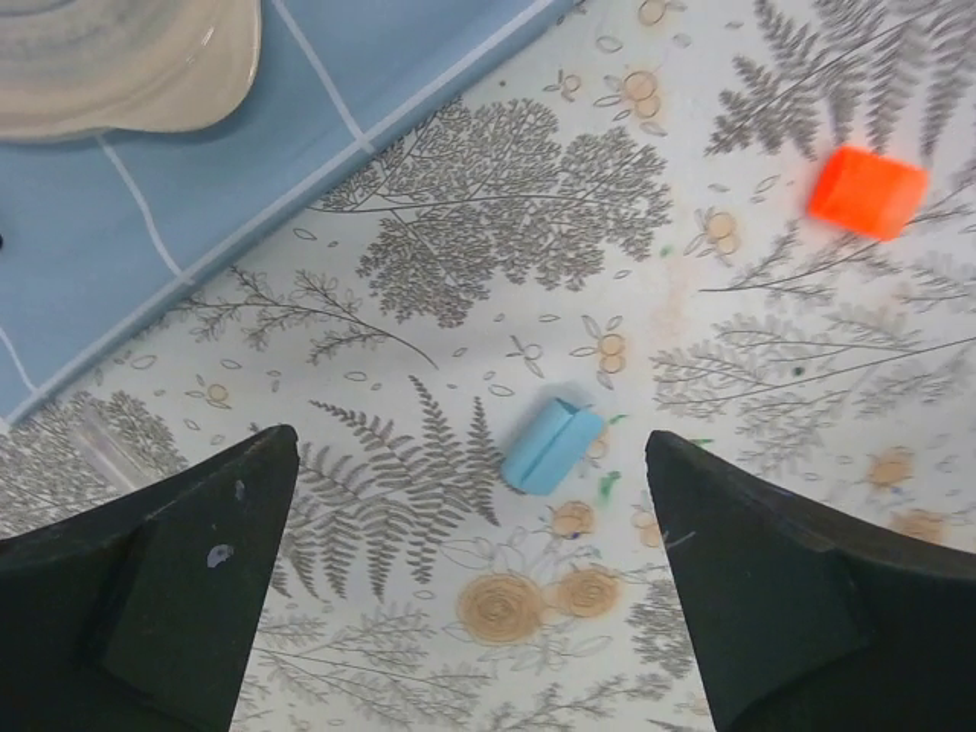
[request] If someone pokes the left side of the blue cap @ (554, 443) from the camera's perspective, does it slide closer or farther with respect to the bright orange cap @ (870, 194)?
[reply] closer
[request] Printed on a clear overhead transparency and flipped over, which side of the bright orange cap @ (870, 194) would the blue cap @ (554, 443) show up on, left or right?
[reply] right
